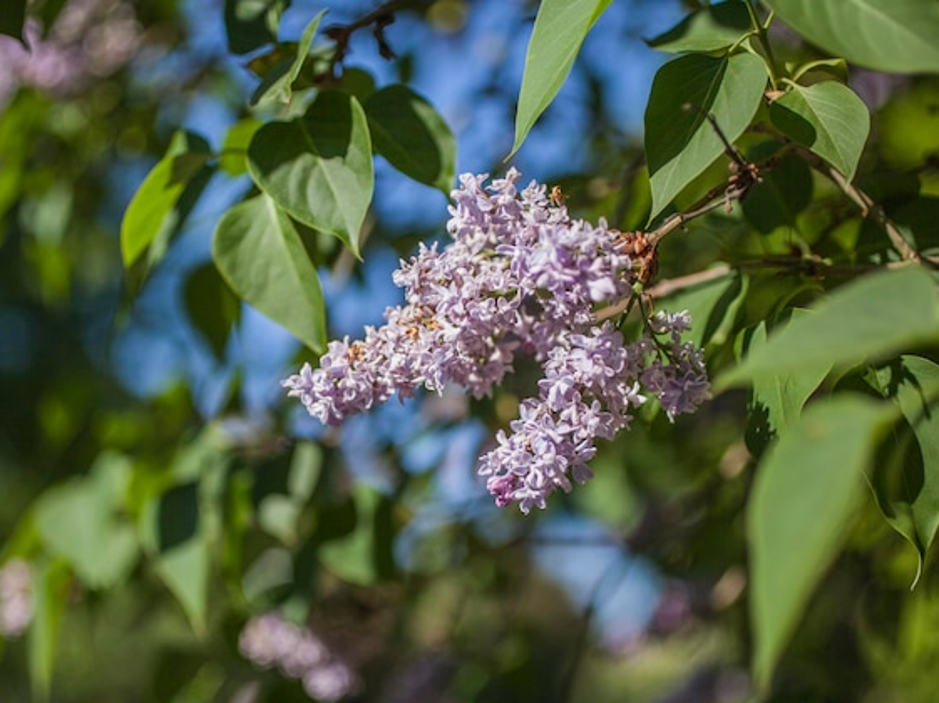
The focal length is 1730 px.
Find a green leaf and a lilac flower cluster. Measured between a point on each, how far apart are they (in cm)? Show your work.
Green leaf: at (804, 514), depth: about 37.6 cm
Lilac flower cluster: at (506, 320), depth: about 53.9 cm
Gap across the image: about 7.4 cm
Depth gap = 53.9 - 37.6 = 16.3 cm
Distance = sqrt(gap across the image^2 + depth gap^2) = sqrt(7.4^2 + 16.3^2) = 17.9 cm
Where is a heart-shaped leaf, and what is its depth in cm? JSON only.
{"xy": [692, 116], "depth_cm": 52.9}
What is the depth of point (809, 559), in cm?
36.8
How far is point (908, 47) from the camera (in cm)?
46.2
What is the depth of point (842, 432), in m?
0.384
